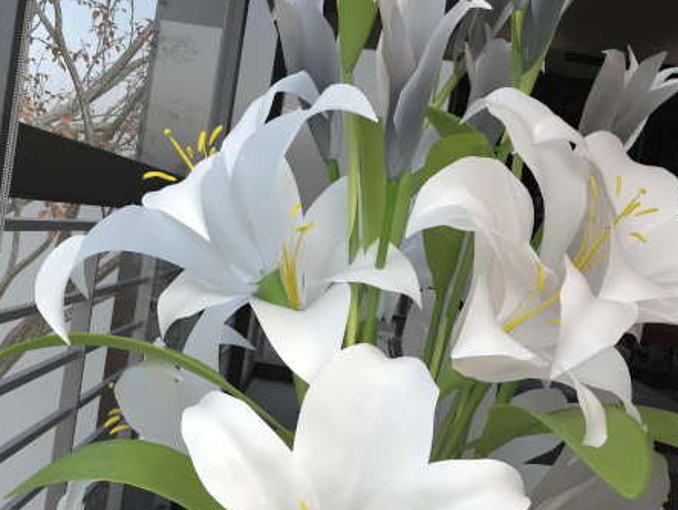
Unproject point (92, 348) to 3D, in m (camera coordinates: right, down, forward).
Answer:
(-0.69, 0.26, 3.77)

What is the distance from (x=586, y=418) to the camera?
0.68 m

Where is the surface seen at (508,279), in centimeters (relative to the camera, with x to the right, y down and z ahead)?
(9, 1, 76)

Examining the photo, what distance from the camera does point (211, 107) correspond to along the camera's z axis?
5.70 m

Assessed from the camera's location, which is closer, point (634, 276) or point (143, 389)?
point (634, 276)

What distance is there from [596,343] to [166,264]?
14.5ft

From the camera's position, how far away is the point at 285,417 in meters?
4.15

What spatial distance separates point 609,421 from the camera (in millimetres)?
717

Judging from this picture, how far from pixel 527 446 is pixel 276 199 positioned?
0.97 feet

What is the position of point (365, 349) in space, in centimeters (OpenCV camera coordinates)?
(1, 5, 72)

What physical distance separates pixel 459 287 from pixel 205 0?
4.52m

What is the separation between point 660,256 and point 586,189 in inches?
2.3

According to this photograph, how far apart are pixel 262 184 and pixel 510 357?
16 cm

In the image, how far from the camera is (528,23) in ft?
2.57

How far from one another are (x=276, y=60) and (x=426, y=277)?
3215mm

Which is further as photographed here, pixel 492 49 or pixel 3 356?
pixel 492 49

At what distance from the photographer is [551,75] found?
4129mm

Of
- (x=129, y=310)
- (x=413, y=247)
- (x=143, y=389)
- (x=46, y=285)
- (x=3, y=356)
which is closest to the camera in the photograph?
(x=46, y=285)

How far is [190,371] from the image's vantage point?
79 cm

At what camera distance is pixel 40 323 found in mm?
7498

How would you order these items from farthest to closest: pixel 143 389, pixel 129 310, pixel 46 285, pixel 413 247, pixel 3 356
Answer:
pixel 129 310
pixel 413 247
pixel 143 389
pixel 3 356
pixel 46 285

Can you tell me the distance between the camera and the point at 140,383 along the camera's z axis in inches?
33.0

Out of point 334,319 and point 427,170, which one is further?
point 427,170
